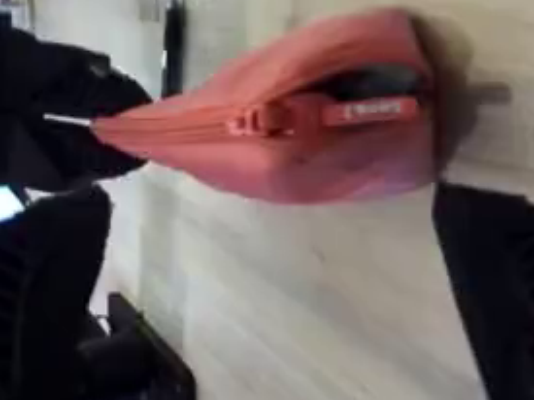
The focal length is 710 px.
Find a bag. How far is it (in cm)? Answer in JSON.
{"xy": [301, 129], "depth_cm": 26.9}
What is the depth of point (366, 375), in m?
0.376
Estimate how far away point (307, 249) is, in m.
0.413
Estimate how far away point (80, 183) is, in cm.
42.5
